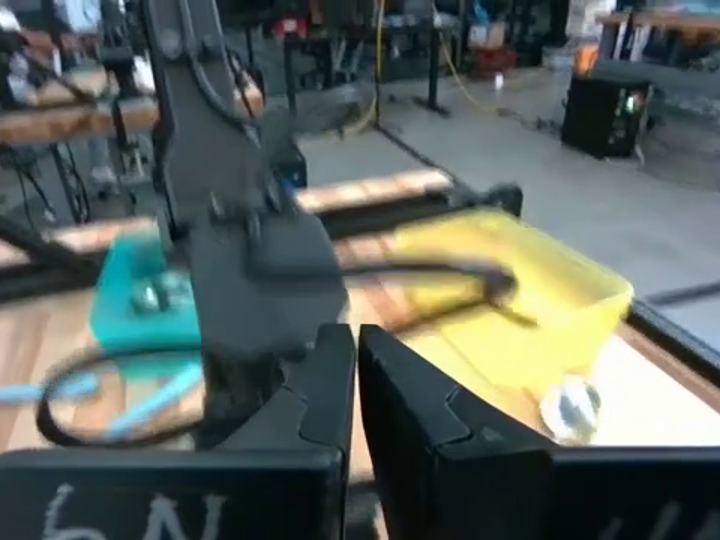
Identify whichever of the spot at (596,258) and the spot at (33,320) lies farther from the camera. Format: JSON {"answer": "spot at (596,258)"}
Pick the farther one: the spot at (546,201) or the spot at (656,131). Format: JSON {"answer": "spot at (656,131)"}
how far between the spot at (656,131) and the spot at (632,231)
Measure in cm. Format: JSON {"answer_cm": 152}
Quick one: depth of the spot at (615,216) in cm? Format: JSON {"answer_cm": 258}
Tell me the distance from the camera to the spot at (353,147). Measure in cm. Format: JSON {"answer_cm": 367}
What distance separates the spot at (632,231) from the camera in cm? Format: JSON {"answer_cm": 243}
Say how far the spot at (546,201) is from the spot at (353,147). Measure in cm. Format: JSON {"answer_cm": 151}
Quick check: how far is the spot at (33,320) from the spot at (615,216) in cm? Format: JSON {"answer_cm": 268}
